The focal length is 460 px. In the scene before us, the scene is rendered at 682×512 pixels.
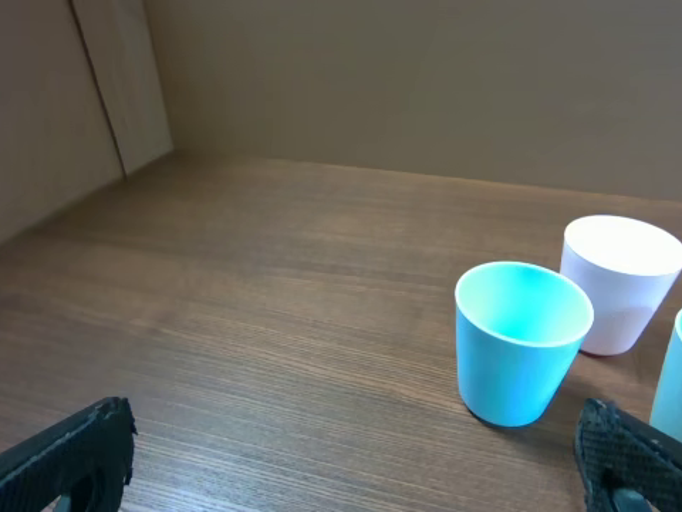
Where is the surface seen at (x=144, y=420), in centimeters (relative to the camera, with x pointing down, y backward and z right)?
(10.9, -30.8, -13.0)

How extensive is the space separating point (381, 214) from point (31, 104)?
1.401 feet

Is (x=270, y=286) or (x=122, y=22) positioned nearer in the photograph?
(x=270, y=286)

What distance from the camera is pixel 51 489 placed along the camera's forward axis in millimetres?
72

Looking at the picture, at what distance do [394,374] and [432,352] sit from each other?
0.124 ft

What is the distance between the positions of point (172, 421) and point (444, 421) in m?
0.177

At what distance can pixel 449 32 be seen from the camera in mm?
528

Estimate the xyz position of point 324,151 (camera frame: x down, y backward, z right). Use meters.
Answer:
(-0.151, -0.672, -0.023)

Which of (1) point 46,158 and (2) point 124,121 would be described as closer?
(1) point 46,158

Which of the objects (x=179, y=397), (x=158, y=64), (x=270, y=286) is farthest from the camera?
(x=158, y=64)

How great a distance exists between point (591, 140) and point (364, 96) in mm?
285

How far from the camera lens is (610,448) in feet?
0.264

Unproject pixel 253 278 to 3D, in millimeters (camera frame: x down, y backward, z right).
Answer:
(21, -440, -82)

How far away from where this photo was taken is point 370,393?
1.042ft

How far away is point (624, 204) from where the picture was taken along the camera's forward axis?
535 mm

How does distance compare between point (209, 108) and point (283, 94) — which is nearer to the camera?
point (283, 94)

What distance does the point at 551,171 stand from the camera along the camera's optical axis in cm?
56.7

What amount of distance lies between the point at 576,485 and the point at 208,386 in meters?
0.243

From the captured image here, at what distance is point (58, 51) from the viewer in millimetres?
571

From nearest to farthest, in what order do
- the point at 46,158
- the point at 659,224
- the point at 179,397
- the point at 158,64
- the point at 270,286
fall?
the point at 179,397 → the point at 270,286 → the point at 659,224 → the point at 46,158 → the point at 158,64

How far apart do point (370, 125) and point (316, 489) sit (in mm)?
480

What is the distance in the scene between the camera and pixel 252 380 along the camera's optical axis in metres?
0.333

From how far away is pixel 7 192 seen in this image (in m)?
0.532
